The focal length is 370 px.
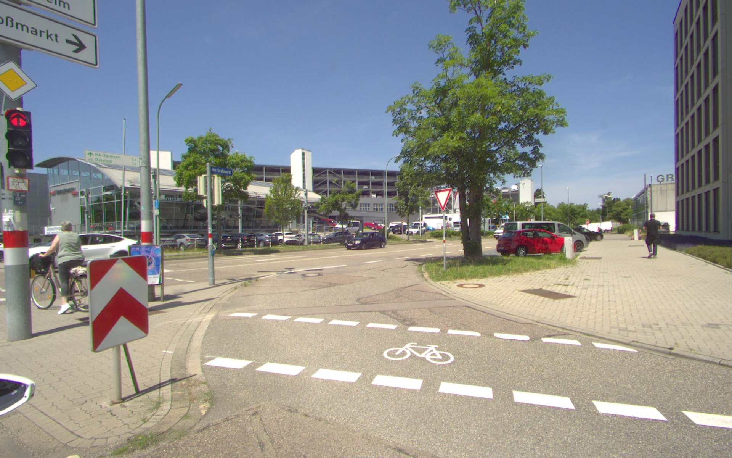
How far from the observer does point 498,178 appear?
14.7 metres

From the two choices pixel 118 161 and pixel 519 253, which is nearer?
pixel 118 161

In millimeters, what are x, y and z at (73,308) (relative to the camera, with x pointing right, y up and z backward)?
(-5963, -1428, -7623)

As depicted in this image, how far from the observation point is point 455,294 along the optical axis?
961 centimetres

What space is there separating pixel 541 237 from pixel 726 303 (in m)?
12.4

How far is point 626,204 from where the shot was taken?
7501 centimetres

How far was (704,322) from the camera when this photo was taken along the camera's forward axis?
247 inches

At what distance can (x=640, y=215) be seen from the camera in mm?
71079

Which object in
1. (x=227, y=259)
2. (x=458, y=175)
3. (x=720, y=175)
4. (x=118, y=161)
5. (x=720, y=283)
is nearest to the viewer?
(x=118, y=161)

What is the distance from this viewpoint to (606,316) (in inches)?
272

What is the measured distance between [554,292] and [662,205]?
62913mm

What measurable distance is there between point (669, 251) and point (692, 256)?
4.11m

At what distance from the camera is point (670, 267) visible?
511 inches

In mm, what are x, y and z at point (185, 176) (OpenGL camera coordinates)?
(-10883, 3415, -22448)

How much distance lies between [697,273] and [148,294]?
1444 cm

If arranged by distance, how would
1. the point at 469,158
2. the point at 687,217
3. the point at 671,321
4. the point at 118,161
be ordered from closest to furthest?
the point at 671,321, the point at 118,161, the point at 469,158, the point at 687,217

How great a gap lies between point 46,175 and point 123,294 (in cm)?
7679

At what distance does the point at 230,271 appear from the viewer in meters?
15.2

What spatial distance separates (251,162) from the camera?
81.8 ft

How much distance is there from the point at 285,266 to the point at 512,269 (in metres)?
9.72

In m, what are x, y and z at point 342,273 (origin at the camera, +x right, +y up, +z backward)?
(-0.90, -1.35, -14.08)
